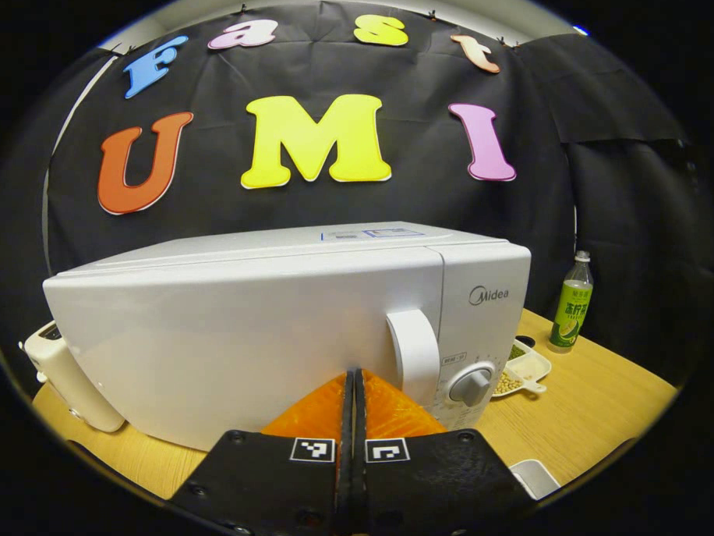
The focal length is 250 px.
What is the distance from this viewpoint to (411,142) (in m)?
0.54

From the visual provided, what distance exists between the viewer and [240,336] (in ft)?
0.38

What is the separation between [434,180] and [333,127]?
0.938ft

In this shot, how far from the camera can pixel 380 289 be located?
0.394ft

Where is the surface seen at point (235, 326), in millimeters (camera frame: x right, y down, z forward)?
(-62, 34, 113)

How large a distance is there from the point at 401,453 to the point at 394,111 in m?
0.70

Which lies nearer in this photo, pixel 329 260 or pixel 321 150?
pixel 329 260

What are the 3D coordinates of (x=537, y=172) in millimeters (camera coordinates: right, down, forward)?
(527, -317, 536)

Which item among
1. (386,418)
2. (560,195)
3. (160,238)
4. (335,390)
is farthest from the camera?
(560,195)

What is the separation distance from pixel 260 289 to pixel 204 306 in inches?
1.31

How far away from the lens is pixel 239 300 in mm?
110

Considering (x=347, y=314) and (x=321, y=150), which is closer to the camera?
(x=347, y=314)

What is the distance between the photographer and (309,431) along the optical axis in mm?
78

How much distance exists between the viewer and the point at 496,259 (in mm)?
127

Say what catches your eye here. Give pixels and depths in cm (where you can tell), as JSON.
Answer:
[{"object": "wooden table", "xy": [595, 408]}, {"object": "white door handle", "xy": [415, 356], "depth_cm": 11.1}, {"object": "microwave oven", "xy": [286, 326], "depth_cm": 11.7}]

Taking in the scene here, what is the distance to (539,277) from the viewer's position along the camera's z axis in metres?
0.56

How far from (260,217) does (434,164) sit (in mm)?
437

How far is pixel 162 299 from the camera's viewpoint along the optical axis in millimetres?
102
